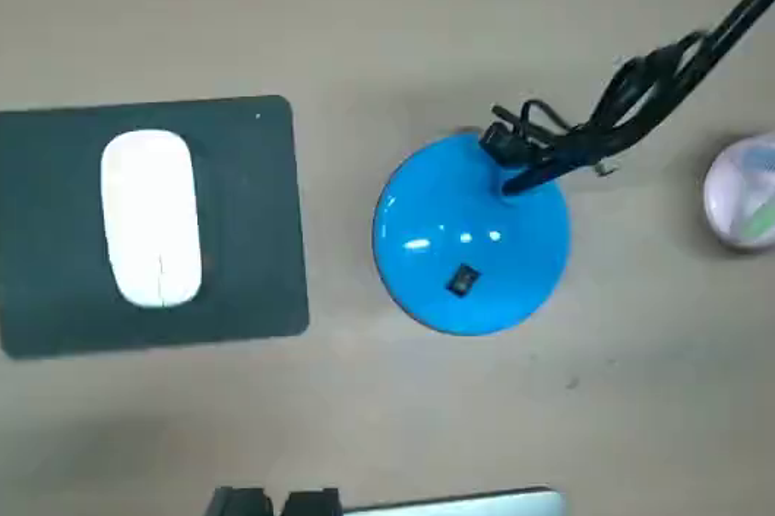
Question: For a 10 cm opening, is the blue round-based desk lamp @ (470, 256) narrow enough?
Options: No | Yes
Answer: No

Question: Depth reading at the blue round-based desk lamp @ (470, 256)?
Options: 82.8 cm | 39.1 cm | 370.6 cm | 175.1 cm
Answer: 39.1 cm

